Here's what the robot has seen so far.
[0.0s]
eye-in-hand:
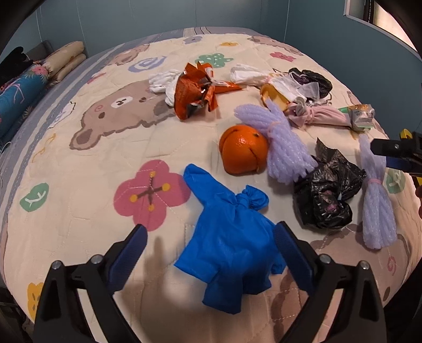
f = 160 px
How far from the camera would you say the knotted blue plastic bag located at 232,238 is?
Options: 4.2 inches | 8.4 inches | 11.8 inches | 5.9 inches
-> 4.2 inches
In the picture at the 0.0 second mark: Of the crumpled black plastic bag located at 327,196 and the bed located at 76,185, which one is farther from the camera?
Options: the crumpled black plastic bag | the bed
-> the bed
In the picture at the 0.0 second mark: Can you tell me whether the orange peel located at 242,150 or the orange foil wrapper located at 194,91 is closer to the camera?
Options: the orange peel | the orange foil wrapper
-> the orange peel
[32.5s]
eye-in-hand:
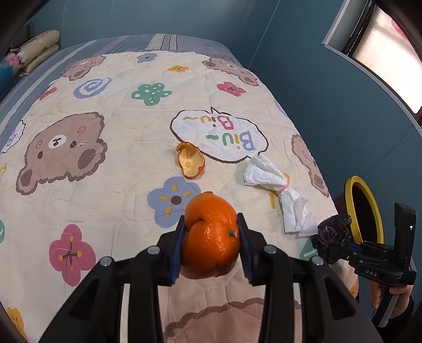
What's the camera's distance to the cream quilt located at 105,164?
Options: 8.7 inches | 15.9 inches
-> 8.7 inches
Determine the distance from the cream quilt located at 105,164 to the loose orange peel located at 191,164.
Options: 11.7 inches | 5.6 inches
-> 5.6 inches
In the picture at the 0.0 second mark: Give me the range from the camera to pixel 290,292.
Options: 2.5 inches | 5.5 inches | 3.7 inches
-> 3.7 inches
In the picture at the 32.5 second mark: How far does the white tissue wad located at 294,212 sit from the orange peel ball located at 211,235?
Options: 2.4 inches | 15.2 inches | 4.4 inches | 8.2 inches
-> 8.2 inches
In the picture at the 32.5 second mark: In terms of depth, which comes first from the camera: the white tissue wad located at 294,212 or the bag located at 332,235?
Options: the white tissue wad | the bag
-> the bag
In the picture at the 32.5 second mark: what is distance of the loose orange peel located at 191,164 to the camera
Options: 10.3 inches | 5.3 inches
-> 10.3 inches
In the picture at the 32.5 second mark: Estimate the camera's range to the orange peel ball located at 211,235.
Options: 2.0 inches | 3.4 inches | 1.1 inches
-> 3.4 inches
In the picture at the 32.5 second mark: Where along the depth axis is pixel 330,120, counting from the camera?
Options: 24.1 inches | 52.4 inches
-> 24.1 inches
